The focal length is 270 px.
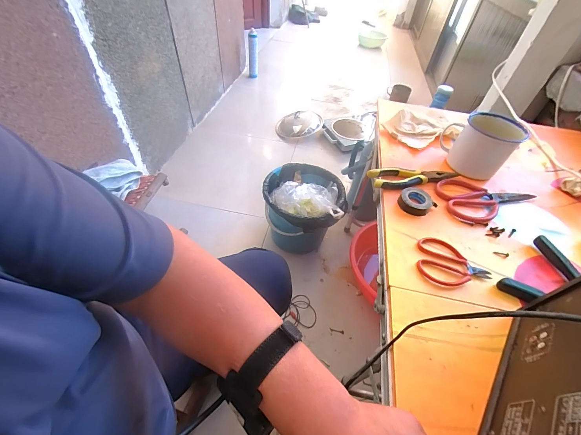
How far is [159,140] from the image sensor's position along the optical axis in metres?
1.256

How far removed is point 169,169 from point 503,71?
4.458 feet

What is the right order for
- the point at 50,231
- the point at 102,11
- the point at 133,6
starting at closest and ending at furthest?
the point at 50,231
the point at 102,11
the point at 133,6

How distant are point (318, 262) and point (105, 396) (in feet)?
2.752

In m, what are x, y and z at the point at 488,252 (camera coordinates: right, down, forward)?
(0.312, 0.056, 0.423)

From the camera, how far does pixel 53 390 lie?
0.561 ft

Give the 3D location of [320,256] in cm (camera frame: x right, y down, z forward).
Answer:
(11.6, 15.2, 103.3)

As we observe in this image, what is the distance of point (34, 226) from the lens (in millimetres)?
161

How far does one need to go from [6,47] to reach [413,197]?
38.08 inches

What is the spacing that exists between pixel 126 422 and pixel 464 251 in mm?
480

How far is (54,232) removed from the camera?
0.172 meters

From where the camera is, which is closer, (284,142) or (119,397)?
(119,397)

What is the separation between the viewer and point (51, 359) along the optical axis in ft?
0.547

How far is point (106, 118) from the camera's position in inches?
37.16

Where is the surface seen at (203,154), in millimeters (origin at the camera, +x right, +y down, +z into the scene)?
(-451, -328, 1398)

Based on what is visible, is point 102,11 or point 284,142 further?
point 284,142

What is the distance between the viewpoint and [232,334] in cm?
23.5

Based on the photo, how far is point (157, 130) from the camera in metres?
1.241

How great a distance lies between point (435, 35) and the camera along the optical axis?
2037mm

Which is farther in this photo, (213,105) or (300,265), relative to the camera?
(213,105)

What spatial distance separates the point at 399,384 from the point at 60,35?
1115 millimetres

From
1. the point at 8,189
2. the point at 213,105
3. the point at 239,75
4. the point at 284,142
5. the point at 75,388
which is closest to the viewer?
the point at 8,189

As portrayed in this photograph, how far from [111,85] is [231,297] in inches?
41.72
